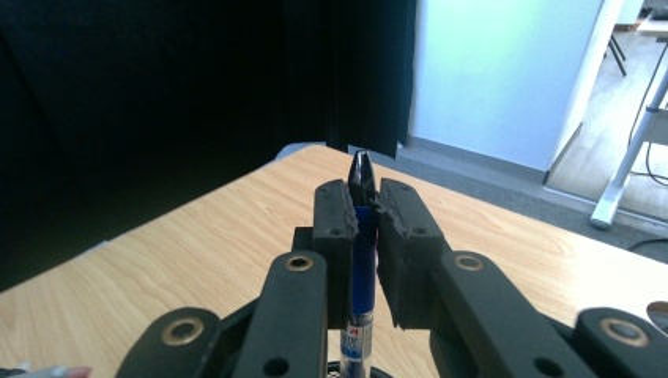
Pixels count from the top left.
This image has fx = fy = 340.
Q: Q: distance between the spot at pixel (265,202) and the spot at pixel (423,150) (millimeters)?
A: 1687 mm.
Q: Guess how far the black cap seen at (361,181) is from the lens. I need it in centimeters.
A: 10.0 cm.
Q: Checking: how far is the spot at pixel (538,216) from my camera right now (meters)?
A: 1.493 m.
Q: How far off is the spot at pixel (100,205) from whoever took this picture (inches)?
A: 41.7 in.
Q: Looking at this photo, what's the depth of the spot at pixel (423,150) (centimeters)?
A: 205.2 cm.
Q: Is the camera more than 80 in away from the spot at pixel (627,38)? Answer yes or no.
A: Yes.
